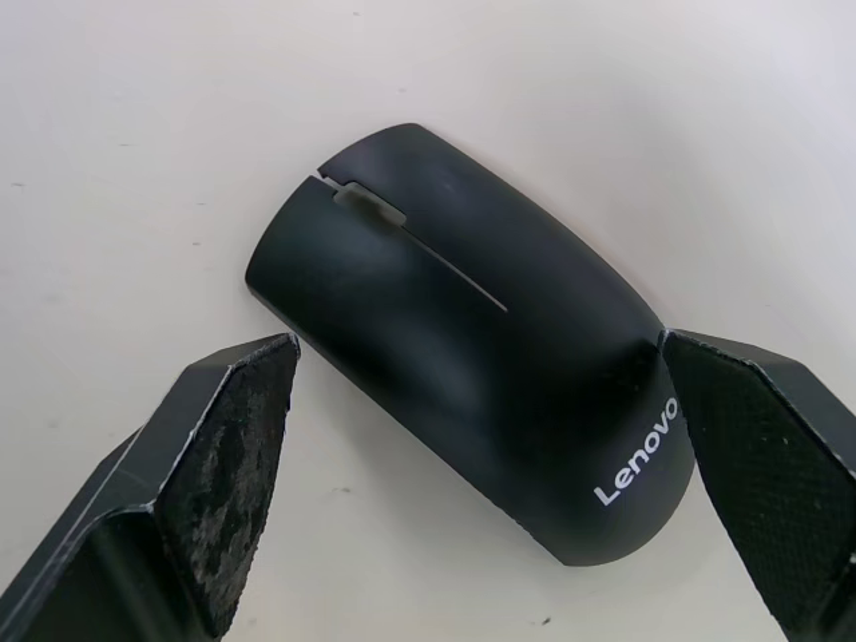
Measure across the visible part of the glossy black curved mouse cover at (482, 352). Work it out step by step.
Actual size ≈ 5.7 cm
Opposite edges: (414, 432), (579, 241)
Size in the image = √((579 - 414)² + (432 - 241)²) = 252 px
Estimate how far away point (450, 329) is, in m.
0.10
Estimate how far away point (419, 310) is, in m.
0.10
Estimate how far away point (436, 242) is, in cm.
10.9
